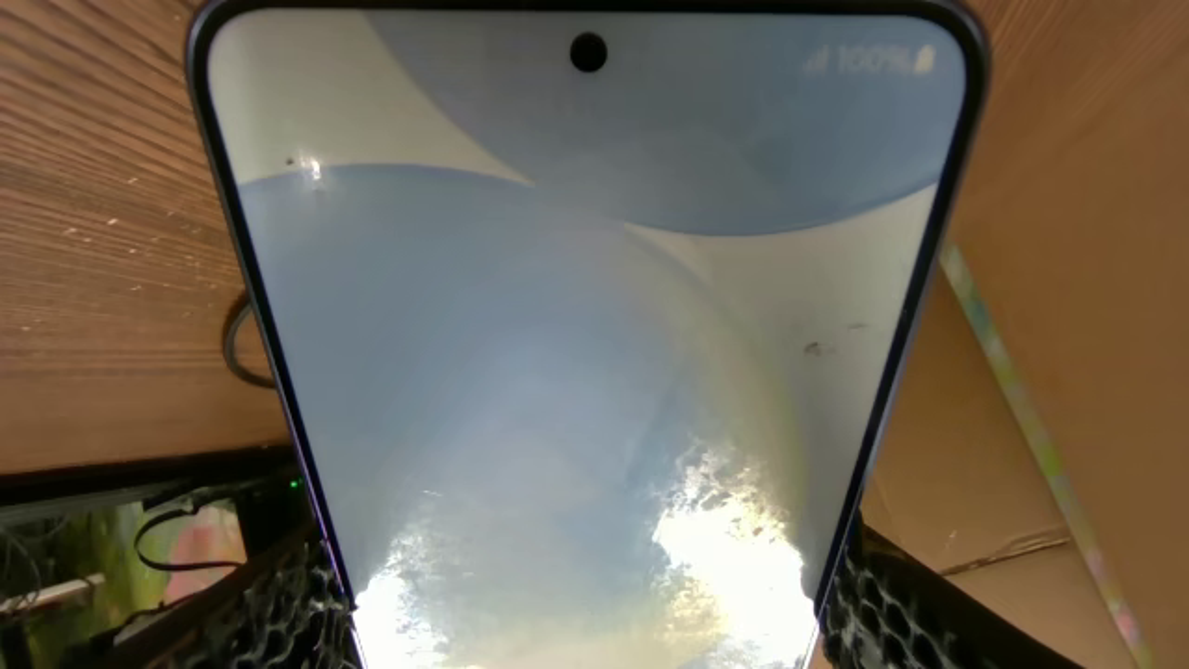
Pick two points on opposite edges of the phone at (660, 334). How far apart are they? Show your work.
True size ≈ 7.5 cm
Endpoints: (264, 334), (911, 334)
Size in pixels = 911 − 264 = 647 px
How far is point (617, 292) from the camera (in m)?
0.068
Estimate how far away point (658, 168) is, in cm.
6.2
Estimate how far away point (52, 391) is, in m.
0.275
